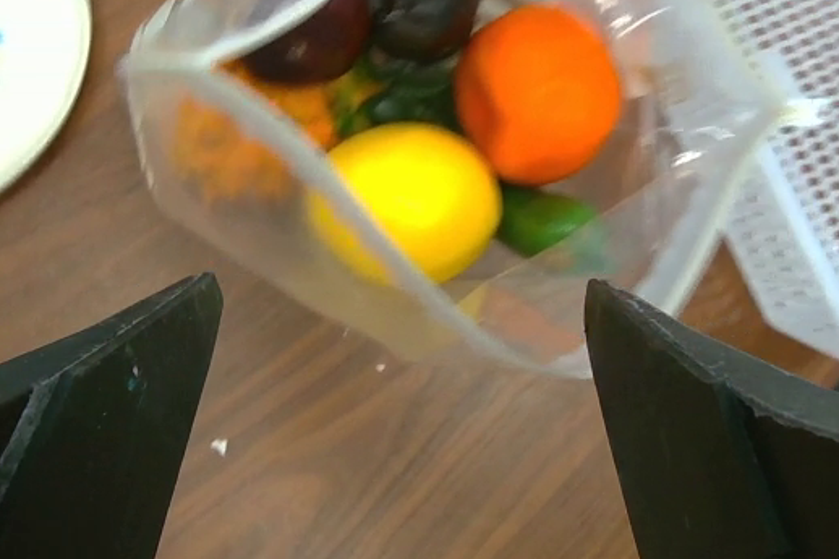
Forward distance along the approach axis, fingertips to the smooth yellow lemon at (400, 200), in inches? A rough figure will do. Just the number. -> 3
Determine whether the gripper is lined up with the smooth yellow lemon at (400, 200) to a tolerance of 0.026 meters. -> no
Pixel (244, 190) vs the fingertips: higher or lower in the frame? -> higher
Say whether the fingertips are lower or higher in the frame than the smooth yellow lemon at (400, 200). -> lower
